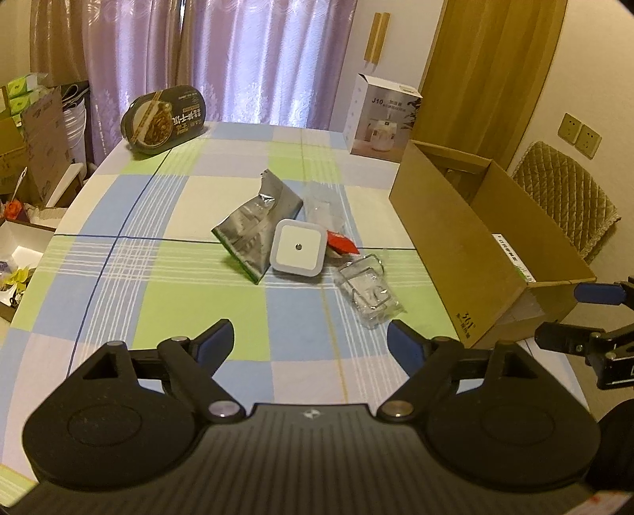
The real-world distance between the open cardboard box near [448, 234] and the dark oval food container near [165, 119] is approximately 56.4 centimetres.
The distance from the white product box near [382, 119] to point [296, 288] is 46.0 centimetres.
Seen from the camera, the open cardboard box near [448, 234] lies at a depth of 36.8 centimetres.
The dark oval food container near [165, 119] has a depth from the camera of 51.1 centimetres.
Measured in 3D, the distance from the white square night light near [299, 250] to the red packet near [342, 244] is 6.0 centimetres.
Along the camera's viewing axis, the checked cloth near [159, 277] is 32.7 centimetres out.
